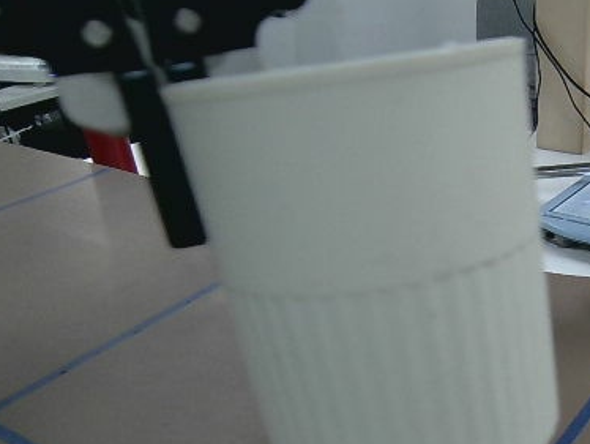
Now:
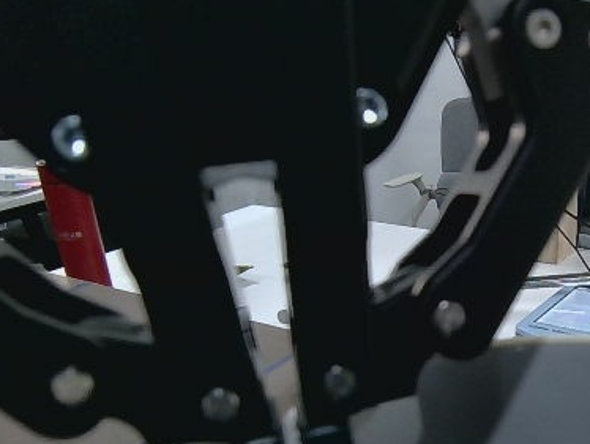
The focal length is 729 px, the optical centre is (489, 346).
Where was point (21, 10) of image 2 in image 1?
out of view
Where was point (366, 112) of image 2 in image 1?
out of view
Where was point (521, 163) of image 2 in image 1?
out of view
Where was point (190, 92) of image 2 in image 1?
out of view
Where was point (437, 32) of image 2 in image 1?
out of view
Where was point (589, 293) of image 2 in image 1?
out of view
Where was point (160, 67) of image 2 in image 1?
out of view
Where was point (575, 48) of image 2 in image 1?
out of view
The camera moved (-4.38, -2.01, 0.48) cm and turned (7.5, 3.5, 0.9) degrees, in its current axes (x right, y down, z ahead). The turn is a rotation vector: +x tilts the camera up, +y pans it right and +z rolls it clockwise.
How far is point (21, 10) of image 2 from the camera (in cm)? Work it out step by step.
Match in image 1: out of view, so can't triangulate
Depth by eye ≈ 9.5 cm
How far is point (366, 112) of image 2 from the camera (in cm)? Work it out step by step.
Match in image 1: out of view, so can't triangulate
Depth by eye ≈ 11.5 cm
